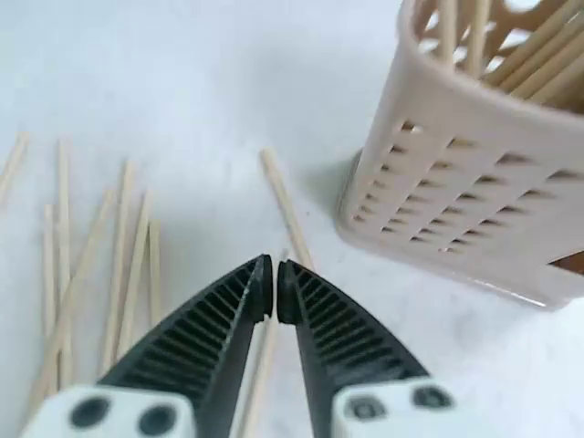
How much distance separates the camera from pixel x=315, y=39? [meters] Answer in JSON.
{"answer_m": 0.337}

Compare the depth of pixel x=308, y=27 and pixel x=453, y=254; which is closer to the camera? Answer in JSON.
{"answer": "pixel x=453, y=254"}

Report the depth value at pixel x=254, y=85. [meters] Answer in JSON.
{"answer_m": 0.314}

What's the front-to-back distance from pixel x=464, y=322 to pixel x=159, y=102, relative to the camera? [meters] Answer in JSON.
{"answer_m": 0.060}

